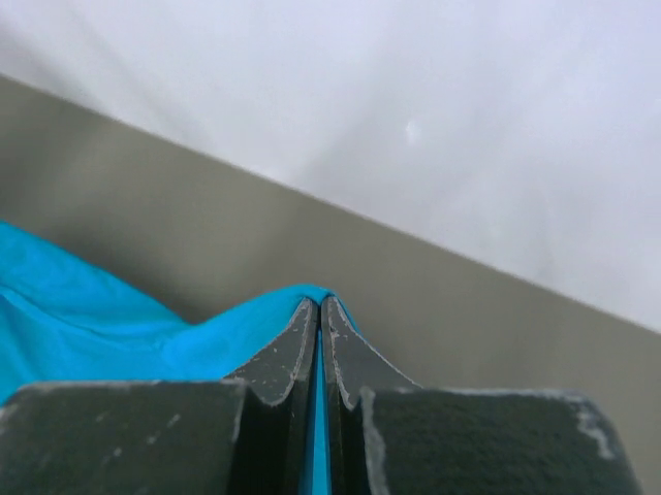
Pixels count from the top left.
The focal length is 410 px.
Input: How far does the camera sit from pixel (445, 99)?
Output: 28 cm
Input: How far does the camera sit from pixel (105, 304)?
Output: 37 cm
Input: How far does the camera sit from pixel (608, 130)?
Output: 24 cm
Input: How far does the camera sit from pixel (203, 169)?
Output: 53 cm
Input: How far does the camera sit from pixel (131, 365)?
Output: 34 cm
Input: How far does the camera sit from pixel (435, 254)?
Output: 47 cm
